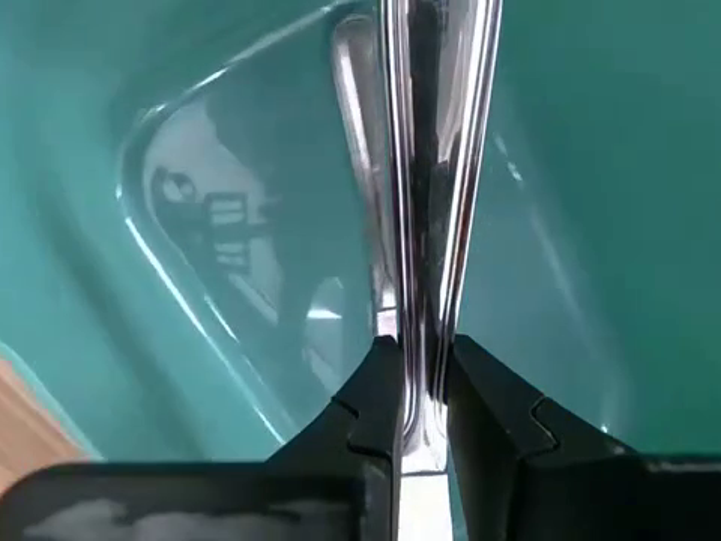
Prompt: Tell me if the spot at (266,314) is nearer to the camera than 4 inches. Format: JSON
Response: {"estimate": false}

Prompt: Can you see whether the spot at (571,193) or the spot at (556,418) is farther from the camera? Format: JSON
Response: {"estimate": "spot at (571,193)"}

Prompt: Depth estimate for the spot at (304,101), please. I need it in inches. Format: JSON
Response: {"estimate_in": 7.1}

Prompt: What's the z-distance of the spot at (530,350) from the camera, in inches? Format: JSON
Response: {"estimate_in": 8.6}

